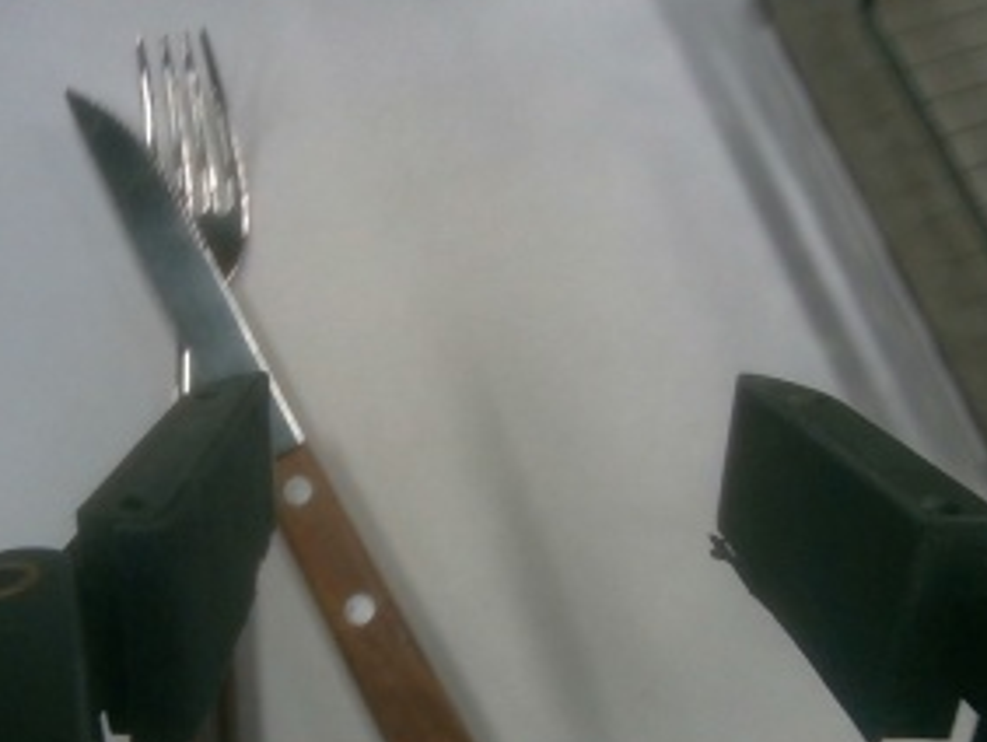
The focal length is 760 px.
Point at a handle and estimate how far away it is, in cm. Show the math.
Pixel: (400, 691)
Edges: (340, 646), (399, 615)
Apparent size = √((399 − 340)² + (646 − 615)²) = 67 px
True size ≈ 1.3 cm
Distance = focal length × true size ÷ apparent size = 760 × 1.3 ÷ 67 = 14.7 cm
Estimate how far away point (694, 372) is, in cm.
17.7
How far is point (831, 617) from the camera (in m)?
0.079
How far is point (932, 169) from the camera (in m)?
0.159
